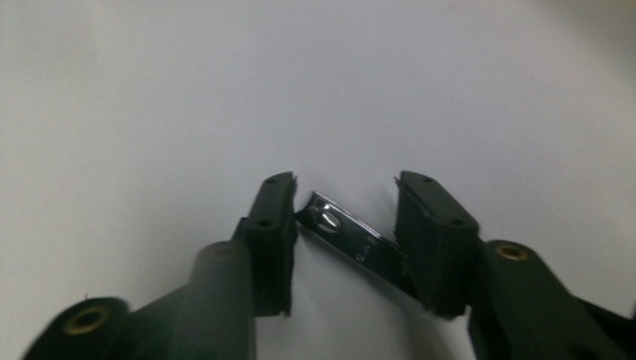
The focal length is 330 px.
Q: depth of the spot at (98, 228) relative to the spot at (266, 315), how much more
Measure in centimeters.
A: Approximately 3.8 centimetres
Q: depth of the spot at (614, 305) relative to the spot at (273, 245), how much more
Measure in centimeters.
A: Approximately 2.7 centimetres
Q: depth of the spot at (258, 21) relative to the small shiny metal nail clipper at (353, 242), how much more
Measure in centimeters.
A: Approximately 7.2 centimetres
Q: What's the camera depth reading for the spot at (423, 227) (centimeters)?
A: Approximately 7.4 centimetres
